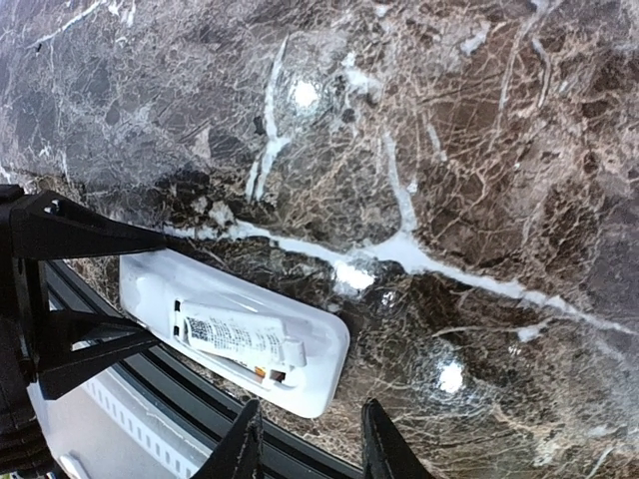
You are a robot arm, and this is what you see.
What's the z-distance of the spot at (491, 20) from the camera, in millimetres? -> ~94 millimetres.
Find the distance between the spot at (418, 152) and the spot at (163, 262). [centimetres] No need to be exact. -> ~12 centimetres.
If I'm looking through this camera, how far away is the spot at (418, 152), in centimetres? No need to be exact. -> ~11 centimetres.
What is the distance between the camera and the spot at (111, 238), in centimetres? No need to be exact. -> ~14 centimetres.
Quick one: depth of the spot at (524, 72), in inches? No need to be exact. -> ~4 inches.
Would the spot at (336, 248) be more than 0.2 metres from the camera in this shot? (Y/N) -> N.
